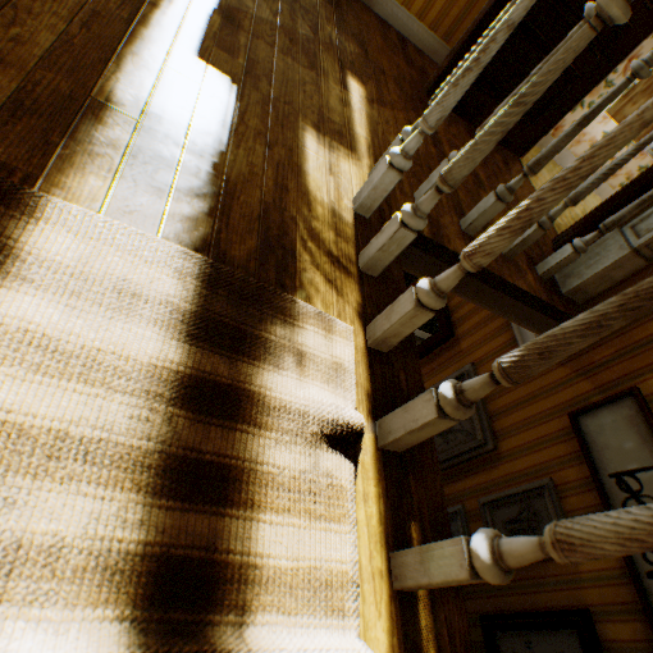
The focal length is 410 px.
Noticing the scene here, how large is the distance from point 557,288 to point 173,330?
2508 mm

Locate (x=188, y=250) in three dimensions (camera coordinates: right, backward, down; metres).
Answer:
(-0.36, -1.10, -0.20)

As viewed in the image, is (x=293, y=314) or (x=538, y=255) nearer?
(x=293, y=314)

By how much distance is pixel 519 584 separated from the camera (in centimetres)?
251

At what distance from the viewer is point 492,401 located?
10.3 ft

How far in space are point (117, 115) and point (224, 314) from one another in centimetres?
73

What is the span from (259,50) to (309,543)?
2.18 meters

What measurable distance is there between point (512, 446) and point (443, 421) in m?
2.25

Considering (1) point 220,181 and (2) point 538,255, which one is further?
(2) point 538,255

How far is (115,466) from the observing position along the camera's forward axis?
2.37ft

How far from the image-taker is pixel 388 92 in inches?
111

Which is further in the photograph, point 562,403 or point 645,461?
point 562,403

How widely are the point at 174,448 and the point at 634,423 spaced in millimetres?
2517

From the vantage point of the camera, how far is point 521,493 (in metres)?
2.68

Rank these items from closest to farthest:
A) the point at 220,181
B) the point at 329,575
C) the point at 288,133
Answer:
the point at 329,575 < the point at 220,181 < the point at 288,133

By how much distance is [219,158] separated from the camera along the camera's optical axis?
143 cm

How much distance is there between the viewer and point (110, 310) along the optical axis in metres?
0.88

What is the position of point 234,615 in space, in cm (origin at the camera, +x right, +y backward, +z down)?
(-16, -69, 51)

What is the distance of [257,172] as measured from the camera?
59.3 inches

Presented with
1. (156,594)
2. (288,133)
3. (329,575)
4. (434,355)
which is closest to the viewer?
(156,594)

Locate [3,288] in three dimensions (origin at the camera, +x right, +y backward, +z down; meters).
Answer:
(-0.61, -0.78, -0.07)

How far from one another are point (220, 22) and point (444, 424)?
2.07 metres

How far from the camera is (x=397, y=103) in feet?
9.26
